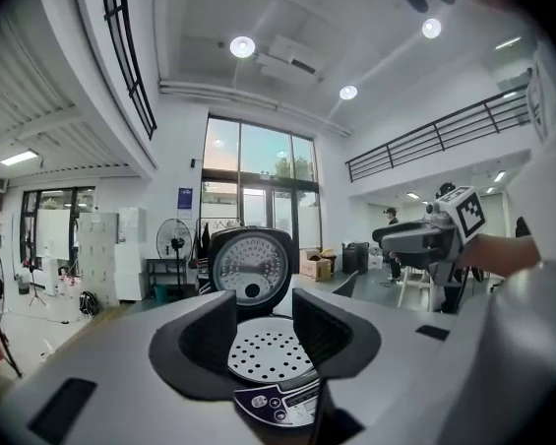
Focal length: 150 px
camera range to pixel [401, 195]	4.63m
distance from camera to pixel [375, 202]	5.77m
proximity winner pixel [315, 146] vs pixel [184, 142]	pixel [184, 142]
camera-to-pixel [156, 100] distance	2.34m
